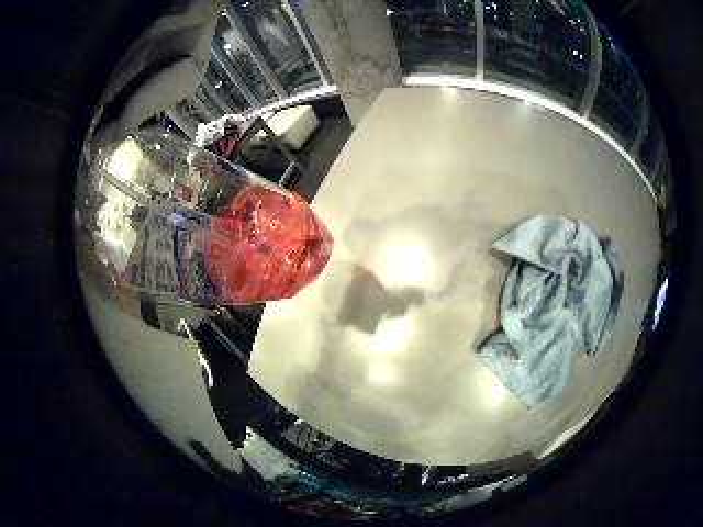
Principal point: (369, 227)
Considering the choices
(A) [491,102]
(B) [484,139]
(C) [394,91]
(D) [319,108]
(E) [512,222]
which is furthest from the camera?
(D) [319,108]

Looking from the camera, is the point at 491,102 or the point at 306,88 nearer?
the point at 491,102

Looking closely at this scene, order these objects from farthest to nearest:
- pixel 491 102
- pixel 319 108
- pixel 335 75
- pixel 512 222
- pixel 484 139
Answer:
pixel 319 108 → pixel 335 75 → pixel 491 102 → pixel 484 139 → pixel 512 222

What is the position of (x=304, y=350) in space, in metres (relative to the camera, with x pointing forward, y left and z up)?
(0.226, 0.123, -0.225)

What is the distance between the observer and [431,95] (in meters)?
0.444

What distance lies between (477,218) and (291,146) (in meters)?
1.780

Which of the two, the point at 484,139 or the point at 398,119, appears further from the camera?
the point at 398,119

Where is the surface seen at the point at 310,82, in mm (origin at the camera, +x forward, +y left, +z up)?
(2141, 1085, 2359)

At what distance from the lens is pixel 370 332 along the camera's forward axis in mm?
221

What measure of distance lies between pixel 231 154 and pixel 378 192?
1058 millimetres

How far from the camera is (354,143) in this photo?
0.406 metres

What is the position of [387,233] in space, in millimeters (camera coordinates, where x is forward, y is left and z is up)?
(284, -23, -22)

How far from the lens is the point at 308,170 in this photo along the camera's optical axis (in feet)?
4.612

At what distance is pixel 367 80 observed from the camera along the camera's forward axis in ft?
3.379

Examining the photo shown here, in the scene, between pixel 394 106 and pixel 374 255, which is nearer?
pixel 374 255

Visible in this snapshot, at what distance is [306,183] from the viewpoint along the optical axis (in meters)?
1.331

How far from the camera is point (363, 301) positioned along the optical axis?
24.5cm

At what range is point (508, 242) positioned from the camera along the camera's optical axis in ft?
0.643

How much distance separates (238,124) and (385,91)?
1.252 m

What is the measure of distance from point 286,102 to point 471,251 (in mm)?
2837

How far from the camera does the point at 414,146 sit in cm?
35.5

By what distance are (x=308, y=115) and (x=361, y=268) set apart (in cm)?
181.9

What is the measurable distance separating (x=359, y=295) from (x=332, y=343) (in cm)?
9.4
